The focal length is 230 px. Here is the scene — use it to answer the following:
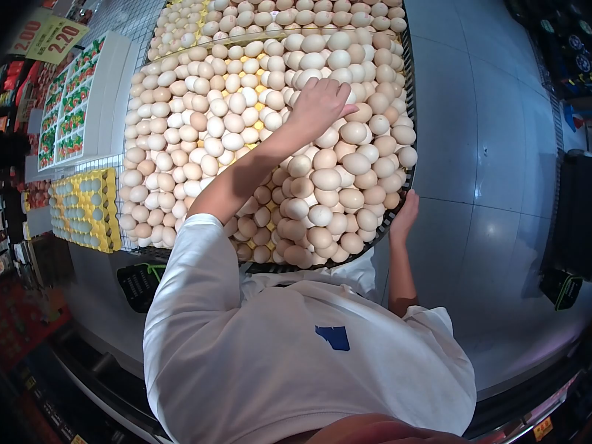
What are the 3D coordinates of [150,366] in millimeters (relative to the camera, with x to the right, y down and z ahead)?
(-134, 129, 142)

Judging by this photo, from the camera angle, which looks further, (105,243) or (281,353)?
(105,243)

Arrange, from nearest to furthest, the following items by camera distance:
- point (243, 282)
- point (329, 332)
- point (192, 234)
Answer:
point (329, 332)
point (192, 234)
point (243, 282)

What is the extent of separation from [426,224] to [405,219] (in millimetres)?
1210

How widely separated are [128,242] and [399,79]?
965 mm

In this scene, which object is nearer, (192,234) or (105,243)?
(192,234)

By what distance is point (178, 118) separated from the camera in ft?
1.586

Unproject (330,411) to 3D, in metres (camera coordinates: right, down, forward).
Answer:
(0.026, 0.156, 0.137)

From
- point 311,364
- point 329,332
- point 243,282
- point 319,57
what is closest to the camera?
point 311,364

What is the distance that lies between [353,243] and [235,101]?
42.4 cm

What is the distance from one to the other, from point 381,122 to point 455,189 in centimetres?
119.3

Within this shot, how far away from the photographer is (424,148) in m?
1.143

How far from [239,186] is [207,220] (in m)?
0.072

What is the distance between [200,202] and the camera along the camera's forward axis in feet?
1.155

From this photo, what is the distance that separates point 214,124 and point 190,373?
49.9 cm

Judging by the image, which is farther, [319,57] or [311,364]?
[319,57]

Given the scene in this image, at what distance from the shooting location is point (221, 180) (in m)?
0.344

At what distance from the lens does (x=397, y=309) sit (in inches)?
16.22

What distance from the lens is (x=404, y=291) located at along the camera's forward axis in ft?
1.376

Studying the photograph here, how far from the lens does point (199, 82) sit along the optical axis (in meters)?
0.440

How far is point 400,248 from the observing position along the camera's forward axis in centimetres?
44.0

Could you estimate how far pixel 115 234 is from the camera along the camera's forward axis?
624 mm

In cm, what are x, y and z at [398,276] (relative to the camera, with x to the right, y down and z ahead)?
(21.4, 11.5, 43.3)
